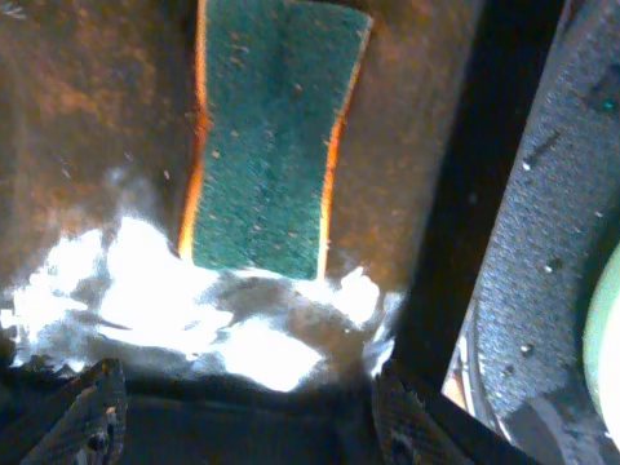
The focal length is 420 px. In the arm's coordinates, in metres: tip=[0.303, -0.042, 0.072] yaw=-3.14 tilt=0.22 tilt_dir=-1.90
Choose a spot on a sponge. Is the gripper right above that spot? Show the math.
Sponge: at (279, 49)
Going straight down, the gripper lands at: (234, 269)
Gap right in the picture ≈ 0.012 m
Gap up in the picture ≈ 0.078 m
Picture right, in the arm's axes = (cos(yaw), sin(yaw)) = (cos(-3.14), sin(-3.14)) = (-1.000, -0.002)
Picture up, in the arm's axes = (-sin(yaw), cos(yaw)) = (0.002, -1.000)
Move = gap right · picture right + gap up · picture up = 0.012 · (-1.000, -0.002) + 0.078 · (0.002, -1.000) = (-0.012, -0.078) m
Goal = tip + move = (0.303, -0.042) + (-0.012, -0.078) = (0.291, -0.120) m
Distance to move = √((-0.012)² + (-0.078)²) = 0.079 m
Lined up (within 0.02 m)? 0.079 ≥ 0.02, so no
